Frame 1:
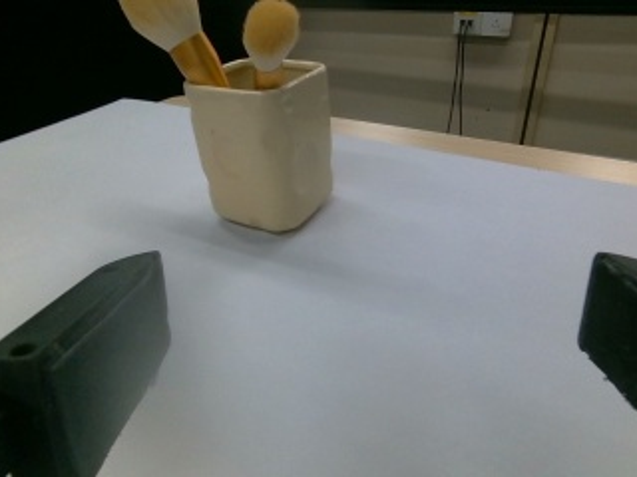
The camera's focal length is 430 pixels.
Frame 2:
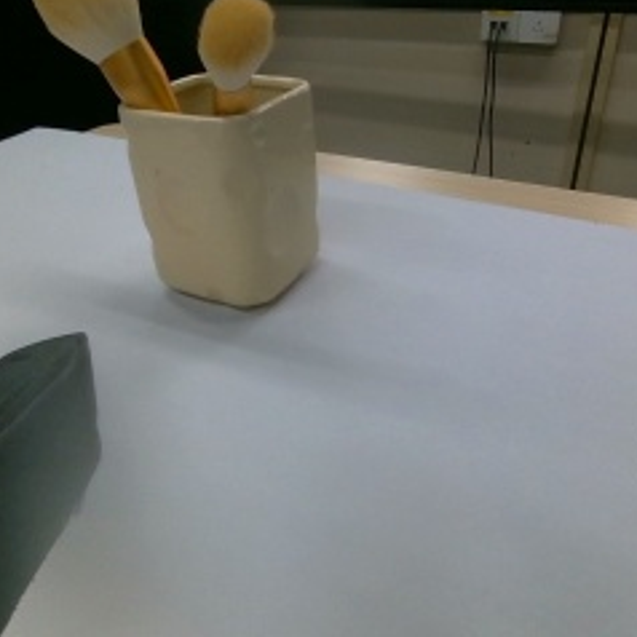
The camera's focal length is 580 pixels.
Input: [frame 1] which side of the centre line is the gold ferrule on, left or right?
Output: left
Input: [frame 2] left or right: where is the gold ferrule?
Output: left
